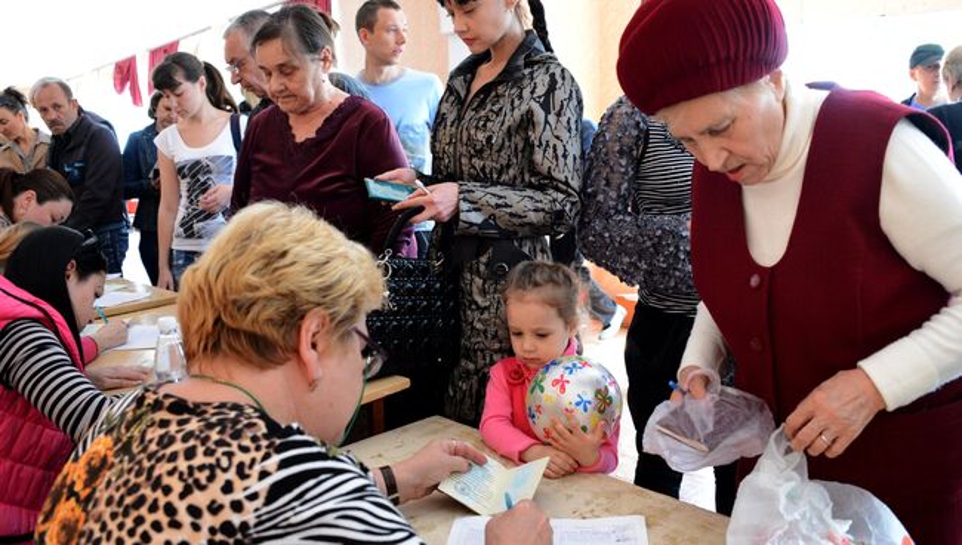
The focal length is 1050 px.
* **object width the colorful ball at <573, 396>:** 0.17 metres.
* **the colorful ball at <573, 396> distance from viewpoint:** 1.85 metres.
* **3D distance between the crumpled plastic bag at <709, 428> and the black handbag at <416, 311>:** 0.71 metres.
